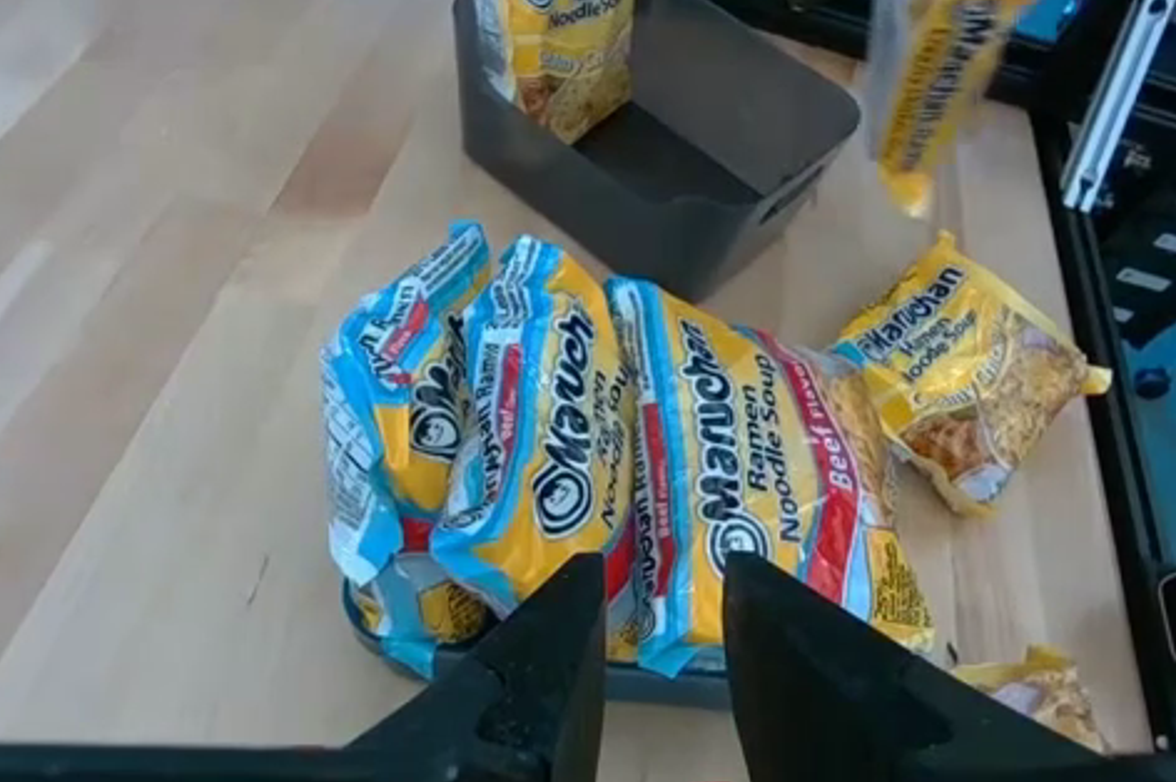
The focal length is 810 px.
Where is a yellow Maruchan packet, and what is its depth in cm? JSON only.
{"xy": [972, 367], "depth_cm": 41.1}
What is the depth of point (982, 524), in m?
0.407
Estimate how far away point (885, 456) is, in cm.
29.6
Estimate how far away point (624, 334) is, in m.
0.273
